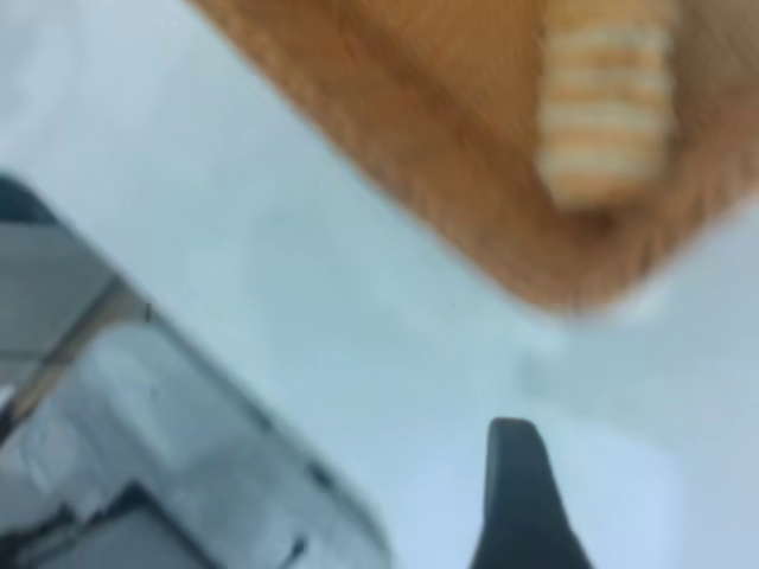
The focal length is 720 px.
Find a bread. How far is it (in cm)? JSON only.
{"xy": [603, 108], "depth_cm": 31.5}
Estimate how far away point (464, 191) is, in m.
0.35
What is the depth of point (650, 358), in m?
0.38
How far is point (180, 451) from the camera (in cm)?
76.2
